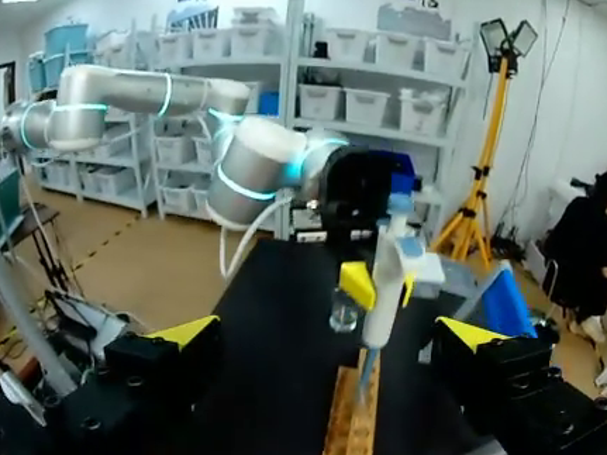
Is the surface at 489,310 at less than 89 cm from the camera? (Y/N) Y
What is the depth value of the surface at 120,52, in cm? 188.3
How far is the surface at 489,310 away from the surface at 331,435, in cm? 32.4
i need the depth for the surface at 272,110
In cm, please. 195.0
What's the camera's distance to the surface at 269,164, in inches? 15.9
